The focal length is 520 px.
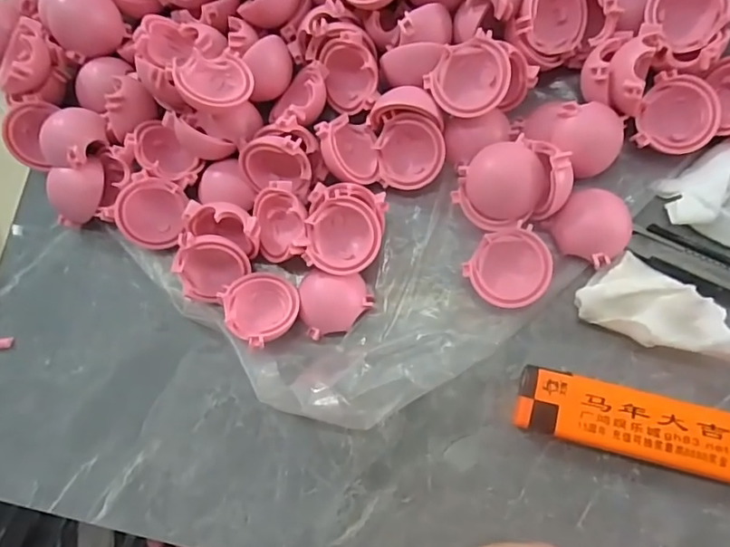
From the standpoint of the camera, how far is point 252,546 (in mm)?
195

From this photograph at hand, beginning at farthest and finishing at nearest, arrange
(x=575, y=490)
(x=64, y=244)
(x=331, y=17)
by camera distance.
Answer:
(x=64, y=244), (x=331, y=17), (x=575, y=490)

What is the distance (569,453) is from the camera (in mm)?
192

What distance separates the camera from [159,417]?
0.690ft

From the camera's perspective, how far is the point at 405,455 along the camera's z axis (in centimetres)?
19.8

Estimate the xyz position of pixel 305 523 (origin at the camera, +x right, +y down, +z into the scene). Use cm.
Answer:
(-2.2, 9.4, 19.5)

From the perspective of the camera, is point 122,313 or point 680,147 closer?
point 680,147

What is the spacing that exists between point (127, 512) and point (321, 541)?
3.08 inches

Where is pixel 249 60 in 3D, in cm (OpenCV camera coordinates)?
(-4.7, -8.7, 21.0)

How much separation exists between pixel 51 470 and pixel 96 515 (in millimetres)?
27

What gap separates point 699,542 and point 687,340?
0.072 m

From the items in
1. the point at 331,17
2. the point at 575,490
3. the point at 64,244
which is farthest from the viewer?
the point at 64,244

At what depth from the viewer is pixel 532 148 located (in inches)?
7.69

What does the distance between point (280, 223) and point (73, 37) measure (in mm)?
121

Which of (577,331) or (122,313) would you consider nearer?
(577,331)

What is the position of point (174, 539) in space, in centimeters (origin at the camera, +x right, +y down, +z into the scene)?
(-7.4, 10.3, 20.0)

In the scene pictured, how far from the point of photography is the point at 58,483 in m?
0.209

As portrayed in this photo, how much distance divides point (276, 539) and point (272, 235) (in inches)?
4.67

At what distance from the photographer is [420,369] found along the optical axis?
0.190 metres

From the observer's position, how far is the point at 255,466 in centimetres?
20.2

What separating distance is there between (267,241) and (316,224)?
27mm

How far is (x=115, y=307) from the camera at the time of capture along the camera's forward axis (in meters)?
0.223

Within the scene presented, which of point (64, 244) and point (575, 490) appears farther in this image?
point (64, 244)
